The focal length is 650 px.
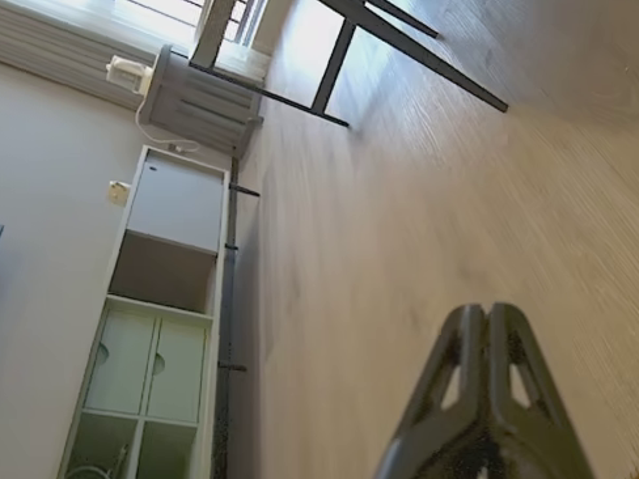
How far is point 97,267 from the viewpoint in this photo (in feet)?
10.052

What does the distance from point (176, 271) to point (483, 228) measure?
1.803 metres

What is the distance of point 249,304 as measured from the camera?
2.683 meters

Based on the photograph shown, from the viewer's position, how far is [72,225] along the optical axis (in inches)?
127.63

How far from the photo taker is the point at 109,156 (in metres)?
3.785

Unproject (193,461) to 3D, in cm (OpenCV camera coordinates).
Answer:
(-33.7, 61.7, 194.3)

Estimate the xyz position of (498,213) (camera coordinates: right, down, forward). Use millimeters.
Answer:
(281, -40, 996)

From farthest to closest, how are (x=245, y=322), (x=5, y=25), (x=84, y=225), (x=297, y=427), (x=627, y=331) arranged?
1. (x=5, y=25)
2. (x=84, y=225)
3. (x=245, y=322)
4. (x=297, y=427)
5. (x=627, y=331)

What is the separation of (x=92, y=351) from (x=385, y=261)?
3.414 ft

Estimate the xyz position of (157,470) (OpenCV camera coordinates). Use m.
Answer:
(-0.446, 0.662, 2.026)

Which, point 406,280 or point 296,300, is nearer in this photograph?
point 406,280

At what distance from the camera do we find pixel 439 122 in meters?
1.322

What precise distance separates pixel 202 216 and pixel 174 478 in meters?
1.058

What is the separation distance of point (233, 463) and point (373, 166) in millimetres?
1156

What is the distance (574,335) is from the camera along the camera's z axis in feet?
2.429

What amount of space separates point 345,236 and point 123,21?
287.9 cm

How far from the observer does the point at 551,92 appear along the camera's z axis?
3.035 feet

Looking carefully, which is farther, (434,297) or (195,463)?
(195,463)

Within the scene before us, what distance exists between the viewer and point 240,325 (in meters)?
2.778

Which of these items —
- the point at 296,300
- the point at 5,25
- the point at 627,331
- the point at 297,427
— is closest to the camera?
the point at 627,331

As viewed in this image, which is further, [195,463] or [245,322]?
[245,322]

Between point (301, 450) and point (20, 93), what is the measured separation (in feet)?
10.181

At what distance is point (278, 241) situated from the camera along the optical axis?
2.524m
